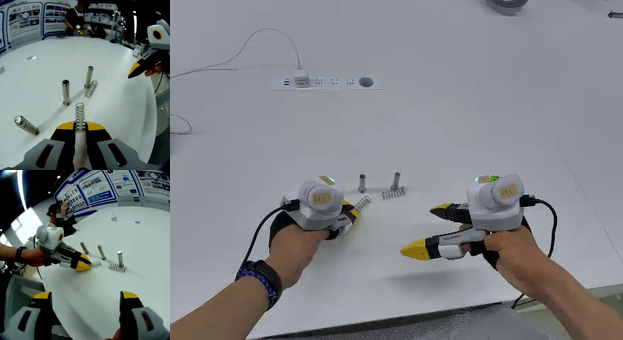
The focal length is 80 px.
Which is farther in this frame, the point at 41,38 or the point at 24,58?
the point at 41,38

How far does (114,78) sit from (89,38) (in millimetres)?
1059

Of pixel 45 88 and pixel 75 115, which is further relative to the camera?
pixel 45 88

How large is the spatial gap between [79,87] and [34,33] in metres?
2.150

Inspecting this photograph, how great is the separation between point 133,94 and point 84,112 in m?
0.167

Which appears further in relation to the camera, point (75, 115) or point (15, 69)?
point (15, 69)

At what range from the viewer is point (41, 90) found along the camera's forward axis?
6.41 inches

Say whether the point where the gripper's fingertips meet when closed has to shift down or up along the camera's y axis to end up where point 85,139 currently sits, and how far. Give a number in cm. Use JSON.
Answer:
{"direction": "down", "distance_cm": 2.8}

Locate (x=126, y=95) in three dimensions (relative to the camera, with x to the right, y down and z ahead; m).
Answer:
(0.120, 0.029, 0.192)

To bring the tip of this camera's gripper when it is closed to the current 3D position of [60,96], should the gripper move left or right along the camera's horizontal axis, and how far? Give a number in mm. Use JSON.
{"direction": "left", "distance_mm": 48}

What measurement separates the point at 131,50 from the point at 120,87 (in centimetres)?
143.9

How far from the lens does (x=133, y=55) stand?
2.246 feet

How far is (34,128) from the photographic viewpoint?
0.280 feet

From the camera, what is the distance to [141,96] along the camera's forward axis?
197 millimetres

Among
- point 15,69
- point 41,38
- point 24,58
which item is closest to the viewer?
point 15,69

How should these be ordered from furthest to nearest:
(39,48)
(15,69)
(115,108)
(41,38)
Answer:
(41,38) > (39,48) > (15,69) > (115,108)

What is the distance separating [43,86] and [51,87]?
0.083ft

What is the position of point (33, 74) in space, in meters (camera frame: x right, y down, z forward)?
(-0.170, -0.036, 0.204)

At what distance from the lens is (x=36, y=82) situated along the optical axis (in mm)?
181

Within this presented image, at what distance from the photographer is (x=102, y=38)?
6.293 feet

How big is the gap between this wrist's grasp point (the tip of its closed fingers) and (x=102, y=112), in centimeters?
5.4

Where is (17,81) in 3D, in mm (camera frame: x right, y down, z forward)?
(-217, -14, 169)

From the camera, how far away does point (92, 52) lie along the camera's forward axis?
16.60 inches

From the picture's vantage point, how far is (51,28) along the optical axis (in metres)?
1.593

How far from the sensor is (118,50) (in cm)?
69.4

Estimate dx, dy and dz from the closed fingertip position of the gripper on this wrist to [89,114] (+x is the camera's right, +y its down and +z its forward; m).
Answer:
(0.015, -0.004, 0.023)

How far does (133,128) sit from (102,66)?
0.246 meters
